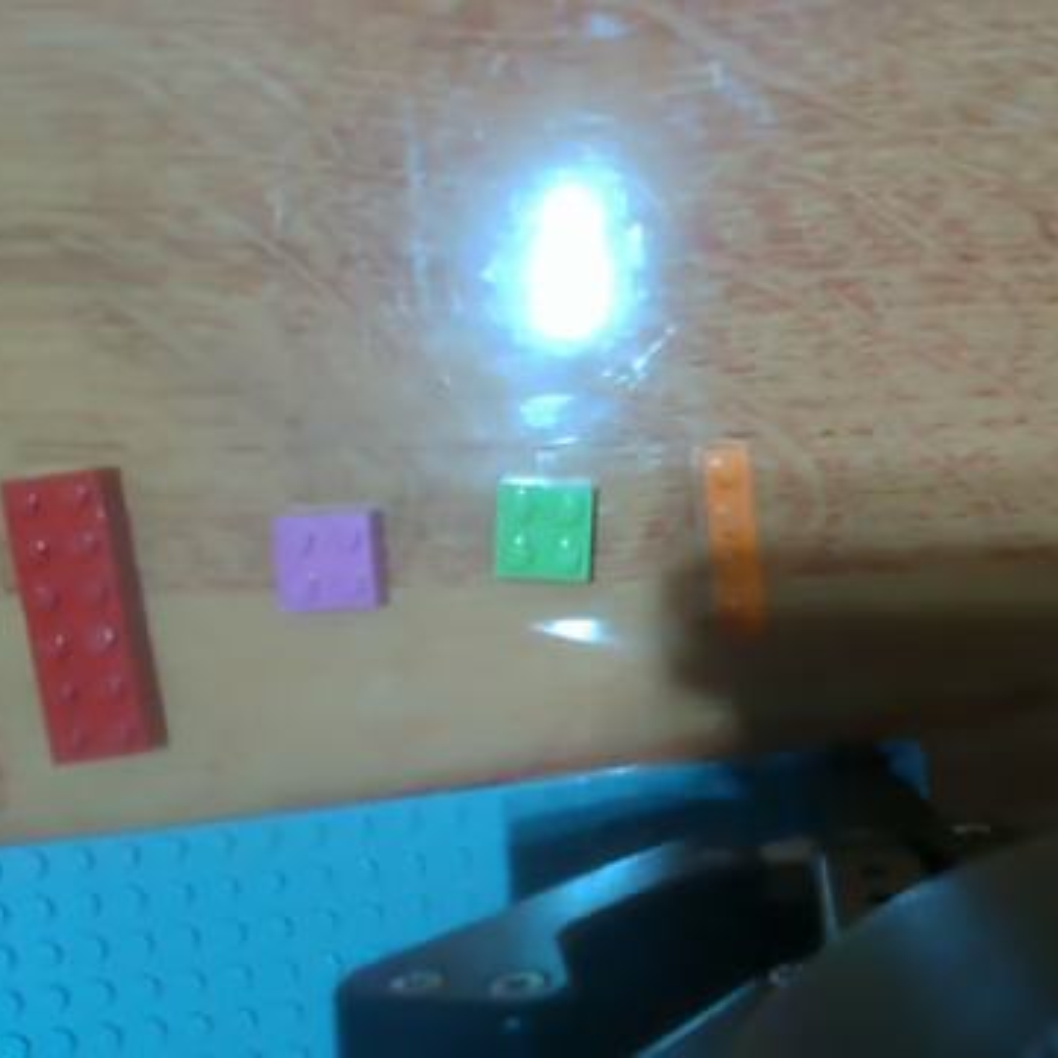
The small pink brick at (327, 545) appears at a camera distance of 0.223 meters.
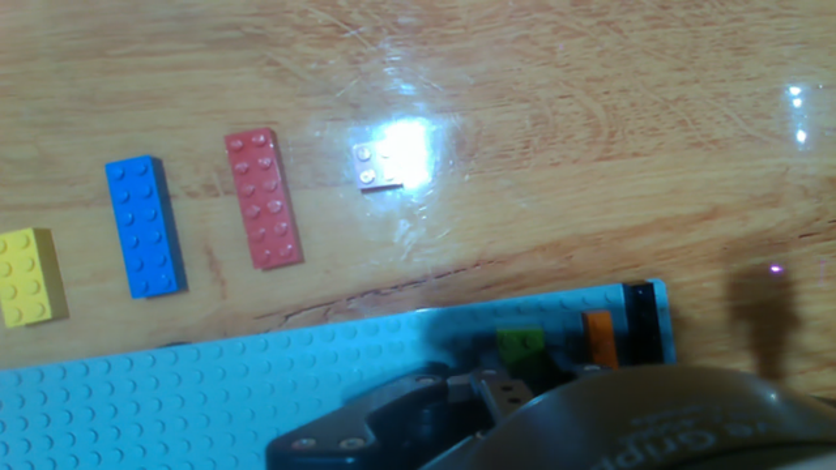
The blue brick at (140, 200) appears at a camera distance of 0.206 meters.
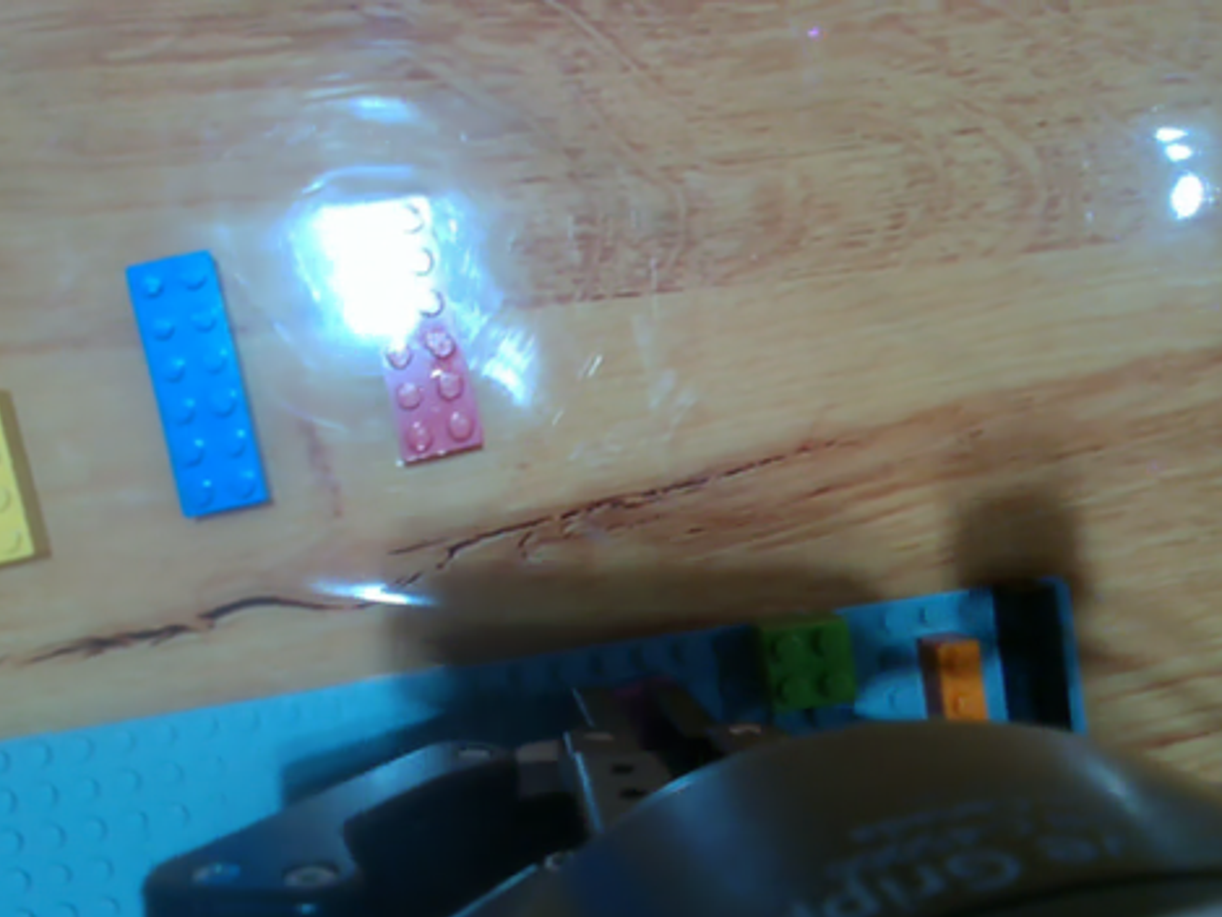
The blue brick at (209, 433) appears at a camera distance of 0.221 meters.
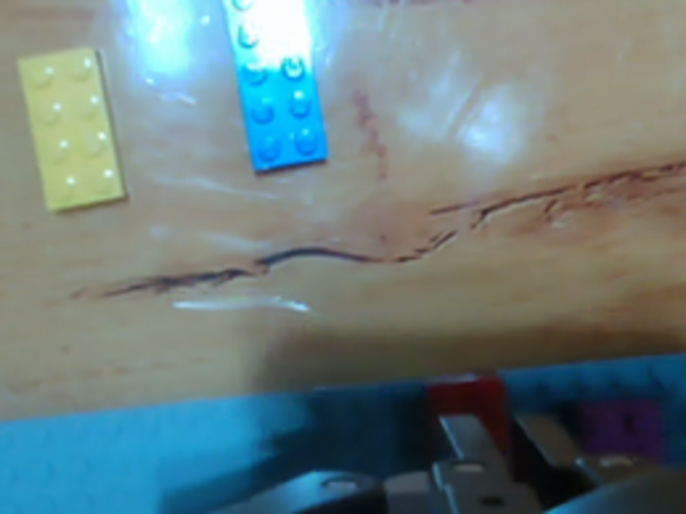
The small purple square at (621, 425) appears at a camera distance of 0.255 meters.
